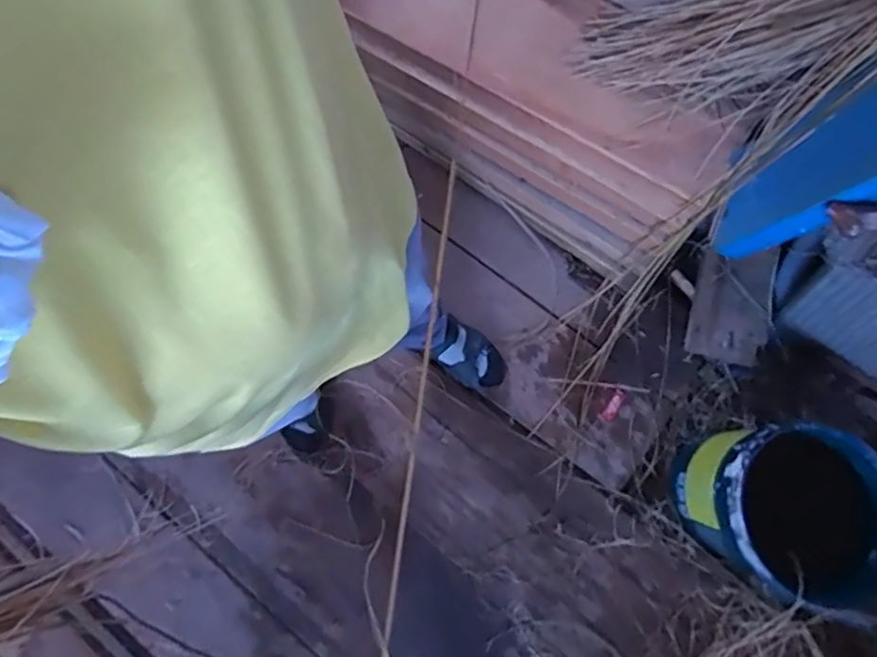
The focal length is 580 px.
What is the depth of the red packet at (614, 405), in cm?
126.9
